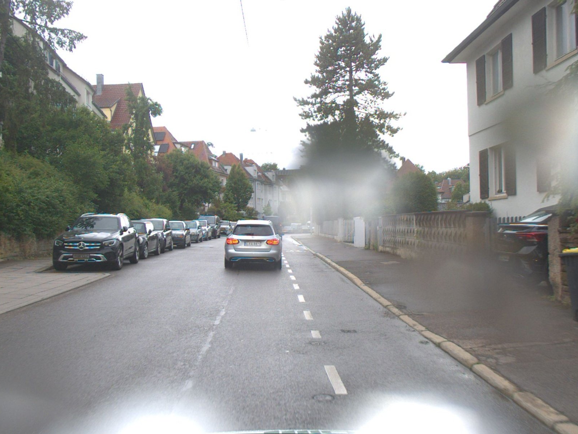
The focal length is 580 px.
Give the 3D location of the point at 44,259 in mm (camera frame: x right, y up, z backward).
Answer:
(-8459, -1385, -20060)

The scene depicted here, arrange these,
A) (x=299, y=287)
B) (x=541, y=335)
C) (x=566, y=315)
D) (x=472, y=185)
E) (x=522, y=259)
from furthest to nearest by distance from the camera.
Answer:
(x=472, y=185), (x=299, y=287), (x=522, y=259), (x=566, y=315), (x=541, y=335)

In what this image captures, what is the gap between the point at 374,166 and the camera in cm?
4967

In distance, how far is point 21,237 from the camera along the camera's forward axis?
19.4 metres

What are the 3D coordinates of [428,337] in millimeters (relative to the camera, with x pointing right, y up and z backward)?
(1829, -1502, -7691)

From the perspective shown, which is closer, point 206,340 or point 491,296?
point 206,340

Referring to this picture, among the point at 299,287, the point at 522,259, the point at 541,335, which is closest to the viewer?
the point at 541,335

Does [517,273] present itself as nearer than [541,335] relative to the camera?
No

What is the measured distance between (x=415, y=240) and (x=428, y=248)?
1.49m

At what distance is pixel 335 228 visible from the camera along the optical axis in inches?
1639

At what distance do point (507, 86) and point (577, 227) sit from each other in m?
10.9

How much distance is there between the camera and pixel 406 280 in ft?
44.4

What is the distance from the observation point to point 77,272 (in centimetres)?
1599

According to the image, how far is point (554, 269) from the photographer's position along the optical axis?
9.51 m

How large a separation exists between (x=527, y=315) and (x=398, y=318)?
1.91 meters

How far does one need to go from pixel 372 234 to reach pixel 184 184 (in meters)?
39.3

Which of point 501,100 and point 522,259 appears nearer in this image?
point 522,259

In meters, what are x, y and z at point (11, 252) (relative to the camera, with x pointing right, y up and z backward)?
(-9.05, -1.11, -18.86)

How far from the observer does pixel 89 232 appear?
17.2 metres

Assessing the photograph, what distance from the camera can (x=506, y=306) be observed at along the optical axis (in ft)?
30.5

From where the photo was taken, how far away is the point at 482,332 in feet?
24.2

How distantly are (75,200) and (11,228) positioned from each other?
639cm

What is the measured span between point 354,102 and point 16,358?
39.2m
